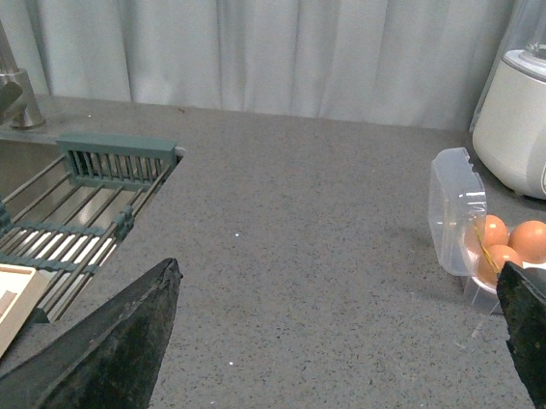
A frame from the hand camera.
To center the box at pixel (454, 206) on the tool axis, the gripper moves 11.7 cm right and 9.4 cm down.
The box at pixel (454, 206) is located 24.3 cm from the end effector's fingertips.
